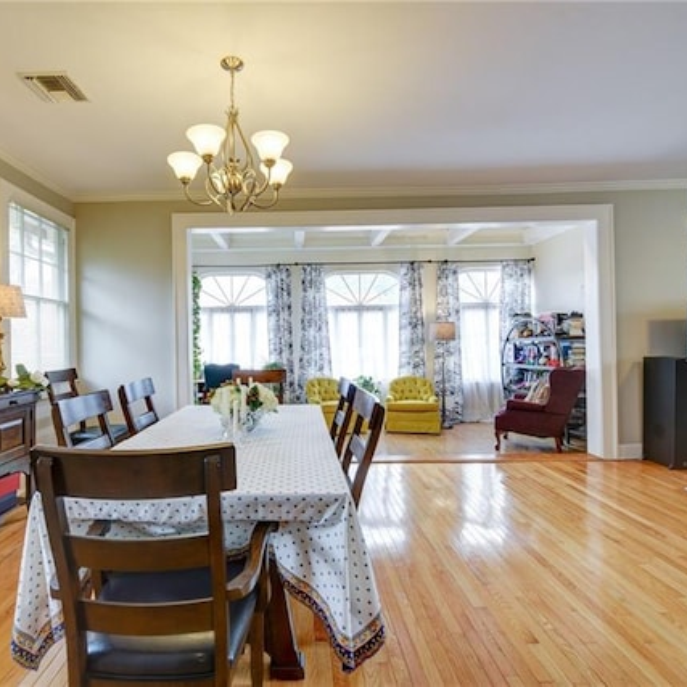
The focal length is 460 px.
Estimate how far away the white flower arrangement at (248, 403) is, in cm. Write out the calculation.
Edges: (209, 403), (278, 403)
Actual span ≈ 32.7 cm
Apparent span = 278 − 209 = 69 px
Distance = focal length × actual span / apparent span = 460 × 32.7 / 69 = 218.0 cm
